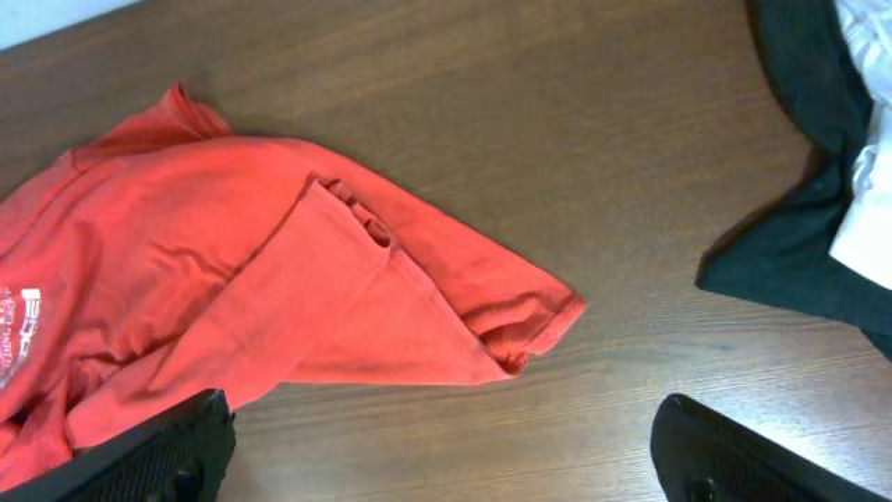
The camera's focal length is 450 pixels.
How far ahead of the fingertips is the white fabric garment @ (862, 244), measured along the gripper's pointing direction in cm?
22.8 centimetres
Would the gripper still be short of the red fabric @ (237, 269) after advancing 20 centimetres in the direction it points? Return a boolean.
true
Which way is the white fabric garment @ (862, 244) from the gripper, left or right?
right
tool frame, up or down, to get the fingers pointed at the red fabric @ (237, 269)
down
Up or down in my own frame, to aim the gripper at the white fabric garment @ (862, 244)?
down
